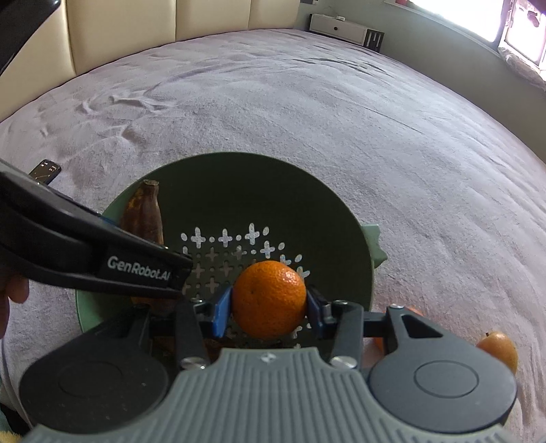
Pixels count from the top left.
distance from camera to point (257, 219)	24 centimetres
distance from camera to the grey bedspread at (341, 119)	44 centimetres
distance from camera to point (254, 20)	104 centimetres
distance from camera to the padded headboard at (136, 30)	66 centimetres
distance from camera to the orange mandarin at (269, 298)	12 centimetres
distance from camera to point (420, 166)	38 centimetres
